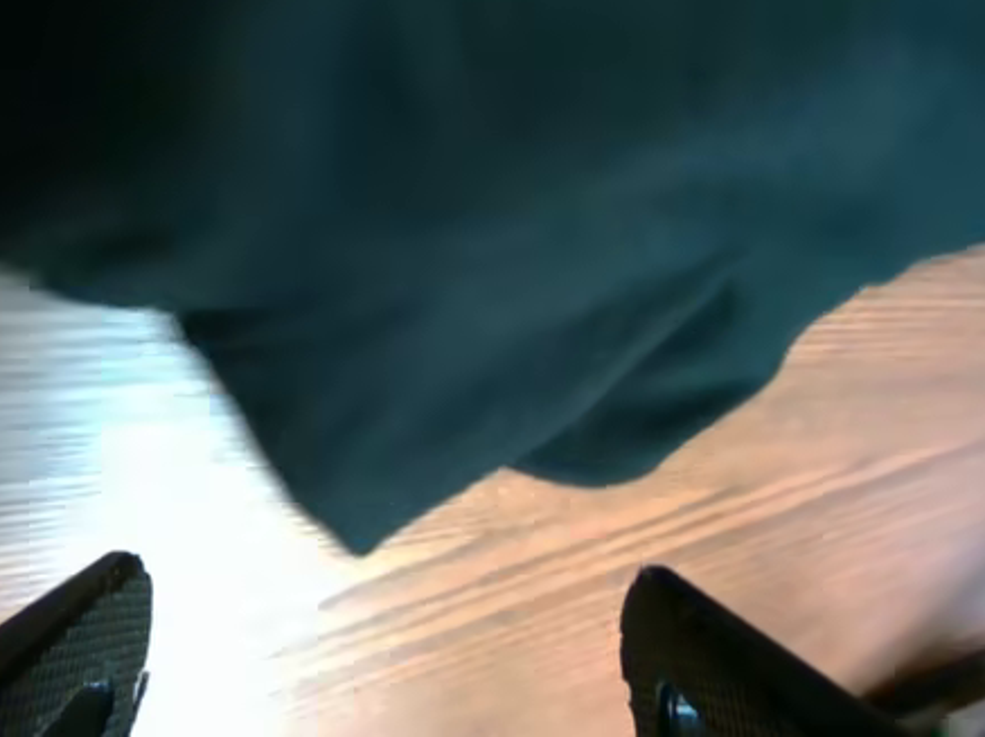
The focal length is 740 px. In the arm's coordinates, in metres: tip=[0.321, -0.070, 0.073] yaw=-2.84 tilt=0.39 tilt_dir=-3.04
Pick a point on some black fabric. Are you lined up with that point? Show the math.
Black fabric: at (458, 194)
Going straight down, the gripper lands at: (249, 310)
Gap right in the image ≈ 0.050 m
Gap up in the image ≈ 0.021 m
Image right, in the arm's axes = (cos(yaw), sin(yaw)) = (cos(-2.84), sin(-2.84)) = (-0.955, -0.297)
Image up, in the arm's axes = (-sin(yaw), cos(yaw)) = (0.297, -0.955)
Move = gap right × image right + gap up × image up = 0.050 × (-0.955, -0.297) + 0.021 × (0.297, -0.955) = (-0.042, -0.035) m
New position = tip + move = (0.321, -0.070) + (-0.042, -0.035) = (0.279, -0.105) m
Distance to move = √((-0.042)² + (-0.035)²) = 0.055 m
Lined up (within 0.02 m)? 0.055 ≥ 0.02, so no
